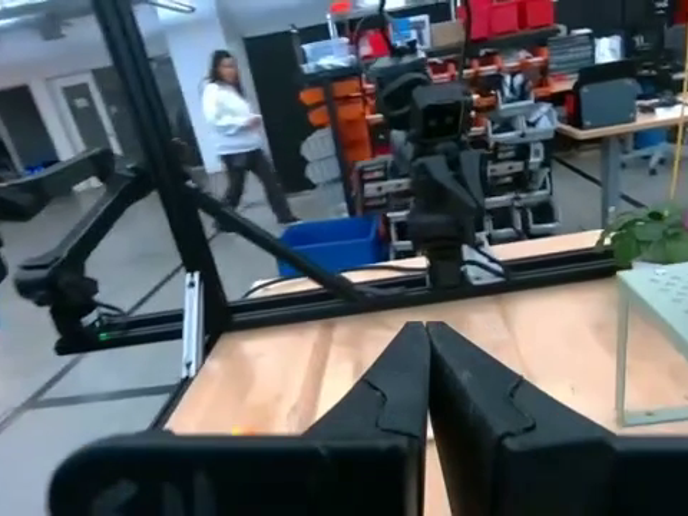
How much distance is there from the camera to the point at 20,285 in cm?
72.8

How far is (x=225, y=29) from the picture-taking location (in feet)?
14.616

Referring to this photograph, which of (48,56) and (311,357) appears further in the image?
(48,56)

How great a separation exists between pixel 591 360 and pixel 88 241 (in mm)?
762

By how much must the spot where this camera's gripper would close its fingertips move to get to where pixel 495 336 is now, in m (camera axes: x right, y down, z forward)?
(0.172, 0.079, 0.463)

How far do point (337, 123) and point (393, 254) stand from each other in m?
0.798

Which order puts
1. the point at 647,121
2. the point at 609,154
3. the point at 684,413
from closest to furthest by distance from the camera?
the point at 684,413
the point at 647,121
the point at 609,154

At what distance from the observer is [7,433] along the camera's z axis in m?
2.089

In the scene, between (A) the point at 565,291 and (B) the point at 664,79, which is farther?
(B) the point at 664,79

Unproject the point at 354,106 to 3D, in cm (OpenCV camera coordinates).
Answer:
(6.0, -78.8, 242.9)

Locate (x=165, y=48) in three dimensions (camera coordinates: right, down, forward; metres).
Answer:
(-1.690, -1.998, 4.537)

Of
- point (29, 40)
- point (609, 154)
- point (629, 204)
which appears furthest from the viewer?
point (29, 40)

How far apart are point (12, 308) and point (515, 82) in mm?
3786

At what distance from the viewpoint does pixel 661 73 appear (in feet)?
8.070

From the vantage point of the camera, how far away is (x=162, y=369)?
233.7cm

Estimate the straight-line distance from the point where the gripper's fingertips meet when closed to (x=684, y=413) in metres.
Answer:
0.426

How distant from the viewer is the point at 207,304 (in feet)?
2.326

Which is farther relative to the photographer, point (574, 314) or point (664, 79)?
point (664, 79)

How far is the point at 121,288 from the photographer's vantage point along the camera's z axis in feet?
10.681

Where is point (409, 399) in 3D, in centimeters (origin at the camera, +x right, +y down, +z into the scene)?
(1.0, 2.1, 6.7)

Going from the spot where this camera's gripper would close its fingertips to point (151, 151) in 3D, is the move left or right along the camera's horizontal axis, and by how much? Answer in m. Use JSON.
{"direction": "left", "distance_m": 0.273}

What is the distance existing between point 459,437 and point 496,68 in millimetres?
2228

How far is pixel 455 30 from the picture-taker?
2.000 metres

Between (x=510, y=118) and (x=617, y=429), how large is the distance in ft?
6.321

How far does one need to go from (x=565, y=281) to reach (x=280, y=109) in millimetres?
4151

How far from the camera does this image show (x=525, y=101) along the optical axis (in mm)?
2037

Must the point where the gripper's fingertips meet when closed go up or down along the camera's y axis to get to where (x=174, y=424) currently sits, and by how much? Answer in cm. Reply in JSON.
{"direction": "down", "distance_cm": 17.4}
